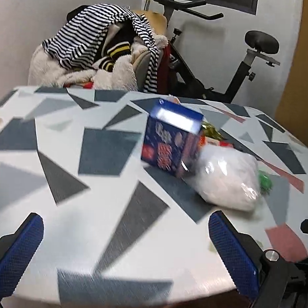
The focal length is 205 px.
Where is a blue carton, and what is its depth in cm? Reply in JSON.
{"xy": [171, 141], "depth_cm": 29.2}
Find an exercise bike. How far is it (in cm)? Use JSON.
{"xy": [262, 42], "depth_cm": 73.6}
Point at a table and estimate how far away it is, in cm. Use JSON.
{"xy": [46, 206], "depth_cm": 24.5}
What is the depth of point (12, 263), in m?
0.07
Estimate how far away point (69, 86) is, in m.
0.84
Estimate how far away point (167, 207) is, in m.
0.26
